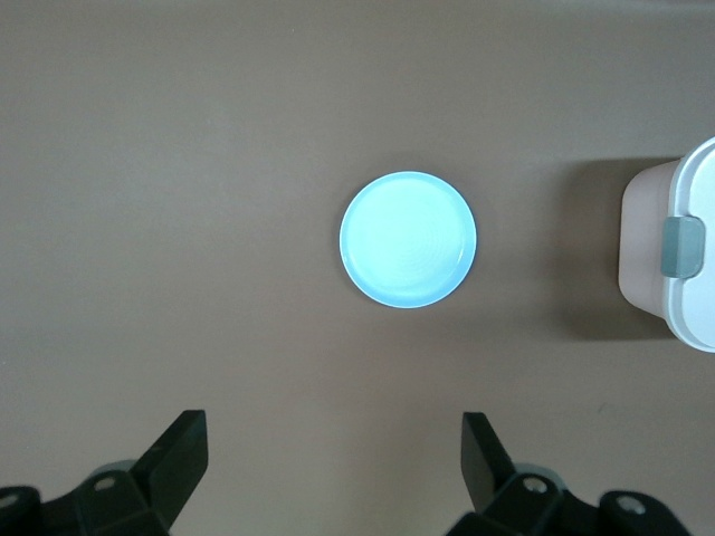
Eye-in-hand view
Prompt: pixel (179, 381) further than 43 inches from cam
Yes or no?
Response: No.

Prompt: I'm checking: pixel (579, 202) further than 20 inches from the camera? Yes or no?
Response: Yes.

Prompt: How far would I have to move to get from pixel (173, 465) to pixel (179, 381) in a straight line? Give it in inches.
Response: 21.9 inches.

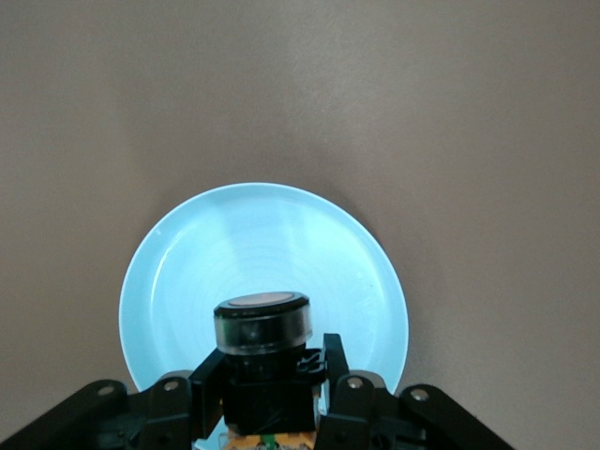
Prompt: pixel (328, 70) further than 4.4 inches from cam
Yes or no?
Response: Yes.

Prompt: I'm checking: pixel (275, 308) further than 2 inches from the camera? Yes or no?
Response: Yes.

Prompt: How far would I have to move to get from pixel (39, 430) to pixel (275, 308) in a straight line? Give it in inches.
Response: 2.8 inches.

